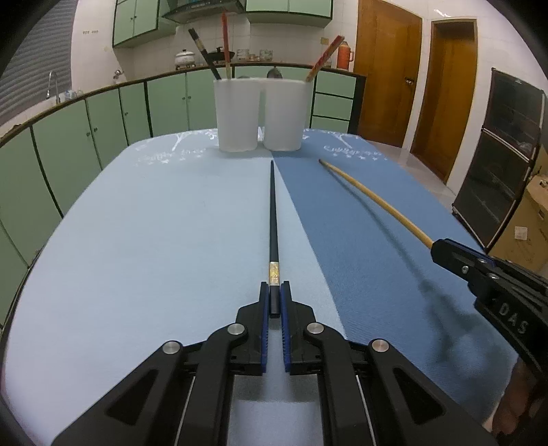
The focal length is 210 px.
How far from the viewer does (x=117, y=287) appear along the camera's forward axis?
0.419 ft

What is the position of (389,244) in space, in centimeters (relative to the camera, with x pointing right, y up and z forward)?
(11.0, -1.0, 17.9)

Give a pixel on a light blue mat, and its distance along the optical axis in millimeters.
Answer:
(154, 223), 184 millimeters

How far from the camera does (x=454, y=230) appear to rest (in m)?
0.205

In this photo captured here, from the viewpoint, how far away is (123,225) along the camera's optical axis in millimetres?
180

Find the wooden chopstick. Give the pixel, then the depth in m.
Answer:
(373,197), 0.208 m

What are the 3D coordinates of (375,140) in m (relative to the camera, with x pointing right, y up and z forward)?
(1.317, 1.212, 2.306)

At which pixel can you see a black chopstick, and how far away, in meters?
(273, 213), 0.195 meters

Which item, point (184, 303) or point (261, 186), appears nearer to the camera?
point (184, 303)

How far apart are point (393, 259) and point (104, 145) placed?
184.4cm

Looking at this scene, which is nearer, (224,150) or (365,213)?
(365,213)

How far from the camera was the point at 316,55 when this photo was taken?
163.9cm

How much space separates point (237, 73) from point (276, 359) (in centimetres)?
202.1

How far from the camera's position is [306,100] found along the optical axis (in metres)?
0.281

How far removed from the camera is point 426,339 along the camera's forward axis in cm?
10.7

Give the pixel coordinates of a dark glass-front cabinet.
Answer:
[503,164]

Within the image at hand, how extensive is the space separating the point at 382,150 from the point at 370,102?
636 millimetres

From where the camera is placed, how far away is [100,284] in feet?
0.414

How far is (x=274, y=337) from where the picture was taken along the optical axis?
11.5 centimetres

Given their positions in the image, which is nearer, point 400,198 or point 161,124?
point 400,198

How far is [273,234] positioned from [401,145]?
9.843ft
